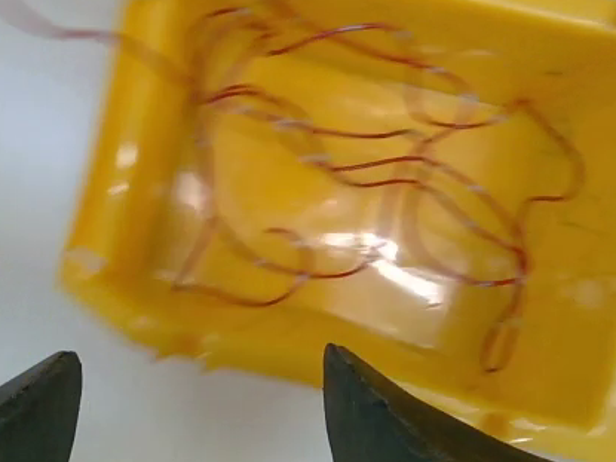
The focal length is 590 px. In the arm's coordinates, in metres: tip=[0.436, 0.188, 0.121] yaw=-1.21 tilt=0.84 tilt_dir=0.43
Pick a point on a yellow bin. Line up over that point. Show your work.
Yellow bin: at (576, 79)
Where the gripper would land: (212, 344)
Error right in the picture ≈ 0.108 m
Error up in the picture ≈ 0.078 m
Picture right, in the arm's axes = (cos(yaw), sin(yaw)) = (cos(-1.21), sin(-1.21)) = (0.353, -0.936)
Picture up, in the arm's axes = (-sin(yaw), cos(yaw)) = (0.936, 0.353)
Move = error right × picture right + error up × picture up = 0.108 × (0.353, -0.936) + 0.078 × (0.936, 0.353) = (0.111, -0.074) m
Target = tip + move = (0.436, 0.188) + (0.111, -0.074) = (0.547, 0.114) m
Length of the move = √(0.111² + (-0.074)²) = 0.133 m
Lined up before the move (within 0.02 m)? 0.133 ≥ 0.02, so no
